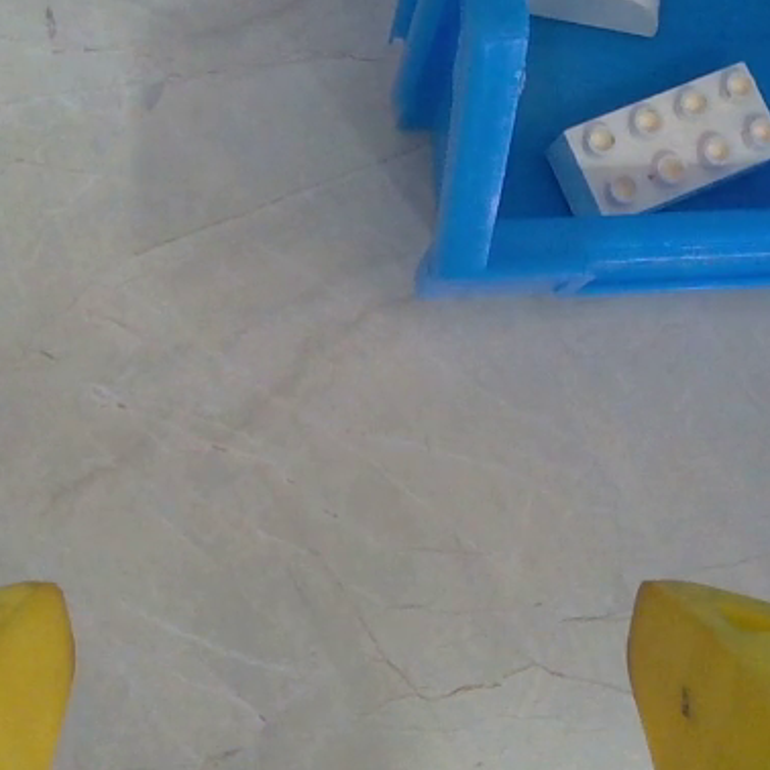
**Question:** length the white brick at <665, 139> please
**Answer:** About 6.7 centimetres.

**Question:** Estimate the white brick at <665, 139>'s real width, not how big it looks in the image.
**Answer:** Approximately 3.1 centimetres.

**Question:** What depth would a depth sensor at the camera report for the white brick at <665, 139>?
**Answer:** The camera is 24.1 centimetres from the white brick at <665, 139>.

